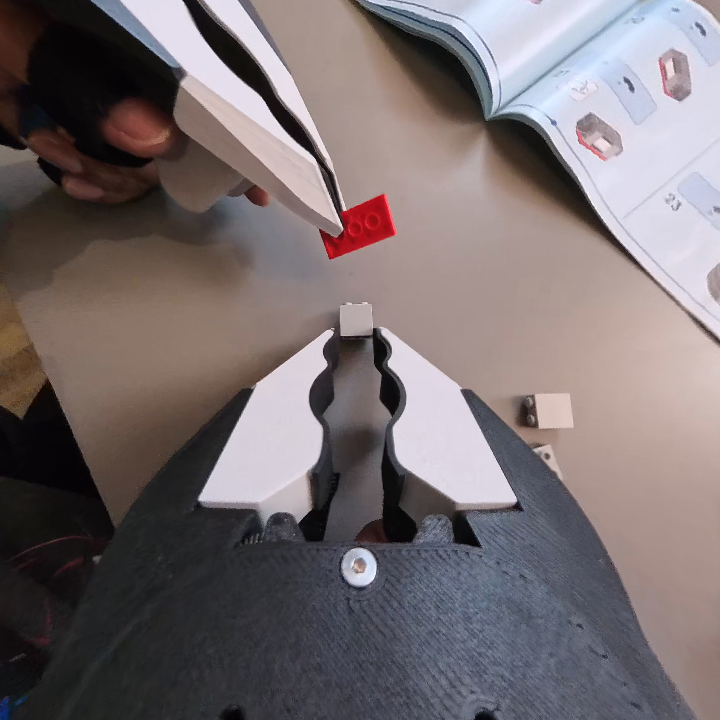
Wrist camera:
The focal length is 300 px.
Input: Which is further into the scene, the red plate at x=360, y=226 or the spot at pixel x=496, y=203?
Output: the spot at pixel x=496, y=203
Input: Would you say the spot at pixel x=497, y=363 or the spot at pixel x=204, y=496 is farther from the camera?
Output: the spot at pixel x=497, y=363
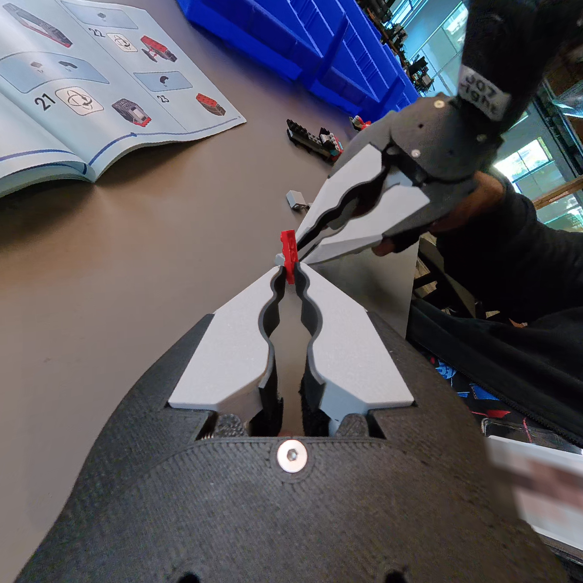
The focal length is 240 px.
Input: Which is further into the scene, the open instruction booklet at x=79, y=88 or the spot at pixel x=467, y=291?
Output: the spot at pixel x=467, y=291
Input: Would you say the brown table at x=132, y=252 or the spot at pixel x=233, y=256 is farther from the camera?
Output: the spot at pixel x=233, y=256
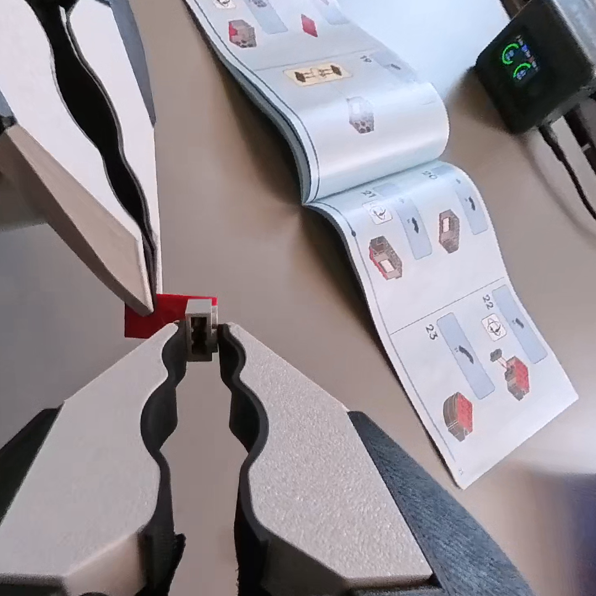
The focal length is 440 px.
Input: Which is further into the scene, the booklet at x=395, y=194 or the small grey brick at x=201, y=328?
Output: the booklet
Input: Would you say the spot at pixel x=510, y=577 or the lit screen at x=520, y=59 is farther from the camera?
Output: the lit screen at x=520, y=59
